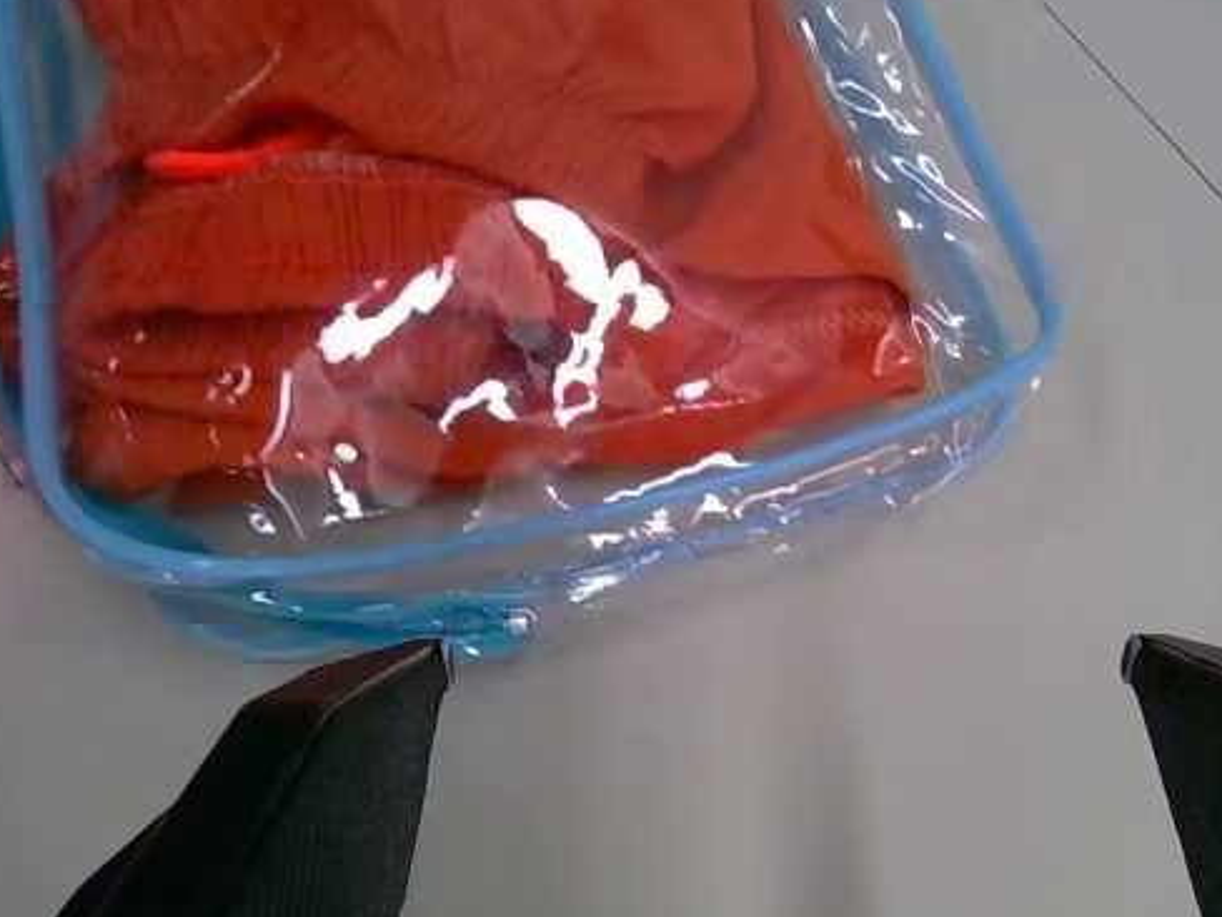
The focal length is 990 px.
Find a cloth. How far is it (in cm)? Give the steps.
Location: (399, 234)
Edges: (56, 240), (885, 233)
Apparent size = √((885 − 56)² + (240 − 233)²) = 829 px
True size ≈ 16.3 cm
Distance from the camera = focal length × true size ÷ apparent size = 990 × 16.3 ÷ 829 = 19.5 cm
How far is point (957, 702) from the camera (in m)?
0.202
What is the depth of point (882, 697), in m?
0.201
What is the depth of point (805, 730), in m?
0.197
